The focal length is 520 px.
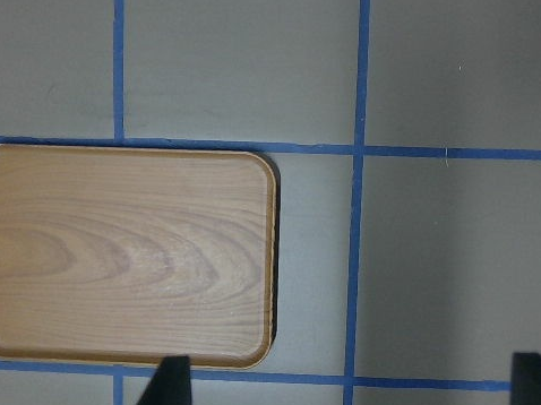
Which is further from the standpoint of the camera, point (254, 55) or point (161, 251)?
point (161, 251)

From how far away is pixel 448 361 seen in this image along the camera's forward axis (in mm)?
537

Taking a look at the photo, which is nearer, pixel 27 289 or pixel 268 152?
pixel 268 152

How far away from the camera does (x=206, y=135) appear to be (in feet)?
1.745

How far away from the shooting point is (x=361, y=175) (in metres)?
0.521

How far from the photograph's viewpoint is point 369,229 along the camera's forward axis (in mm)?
527

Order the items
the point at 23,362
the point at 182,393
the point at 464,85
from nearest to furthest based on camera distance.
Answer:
the point at 182,393, the point at 464,85, the point at 23,362

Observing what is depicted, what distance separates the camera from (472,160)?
19.98 inches

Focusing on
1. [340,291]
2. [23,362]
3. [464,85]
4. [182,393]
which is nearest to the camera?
[182,393]

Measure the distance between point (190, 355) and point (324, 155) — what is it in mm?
251

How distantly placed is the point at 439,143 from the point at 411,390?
258mm

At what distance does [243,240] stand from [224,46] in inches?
7.69

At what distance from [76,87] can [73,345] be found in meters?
0.268

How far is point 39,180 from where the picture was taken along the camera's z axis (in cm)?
55.3

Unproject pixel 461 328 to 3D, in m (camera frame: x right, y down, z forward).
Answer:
(0.195, 0.129, 0.531)

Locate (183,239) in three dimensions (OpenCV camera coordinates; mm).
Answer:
(-88, 37, 546)

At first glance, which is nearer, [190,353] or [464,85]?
[464,85]

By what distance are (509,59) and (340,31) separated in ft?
0.554

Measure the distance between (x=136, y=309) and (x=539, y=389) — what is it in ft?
1.588

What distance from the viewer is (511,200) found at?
20.03 inches

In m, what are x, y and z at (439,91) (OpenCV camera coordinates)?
(0.167, -0.110, 0.502)

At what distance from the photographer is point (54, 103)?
54.3 centimetres

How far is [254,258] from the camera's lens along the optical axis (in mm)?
541
